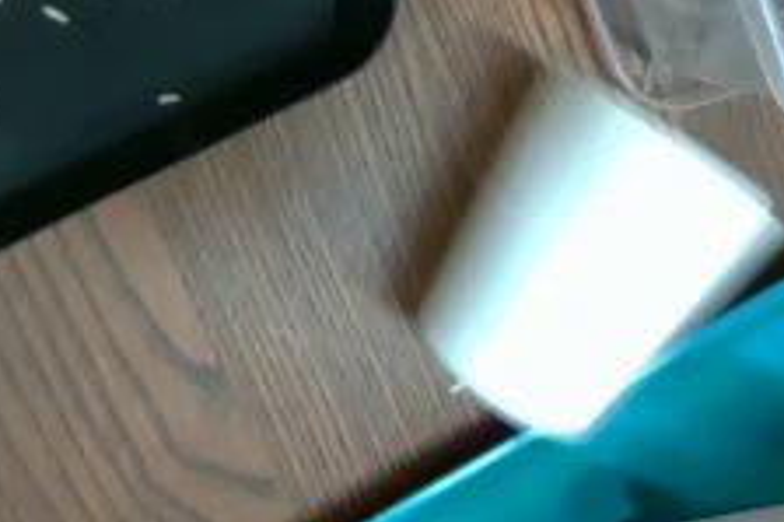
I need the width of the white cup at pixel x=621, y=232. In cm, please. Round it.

7 cm

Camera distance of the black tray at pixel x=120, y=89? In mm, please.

316 mm

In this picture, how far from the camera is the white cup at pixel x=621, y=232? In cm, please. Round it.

31 cm

